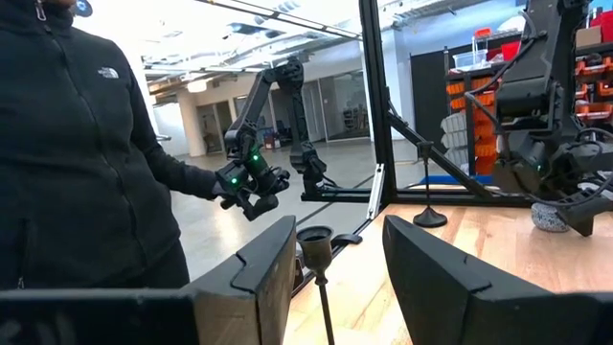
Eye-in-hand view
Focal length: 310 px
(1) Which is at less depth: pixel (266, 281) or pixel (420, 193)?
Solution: Pixel (266, 281).
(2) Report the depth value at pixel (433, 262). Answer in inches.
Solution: 2.8 inches.
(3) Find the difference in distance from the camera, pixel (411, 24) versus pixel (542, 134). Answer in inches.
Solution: 167.9 inches.
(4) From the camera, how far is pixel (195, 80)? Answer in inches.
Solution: 193.6 inches.
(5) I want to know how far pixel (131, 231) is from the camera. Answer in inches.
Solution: 19.2 inches.
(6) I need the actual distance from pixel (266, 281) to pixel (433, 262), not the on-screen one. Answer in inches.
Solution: 1.5 inches.
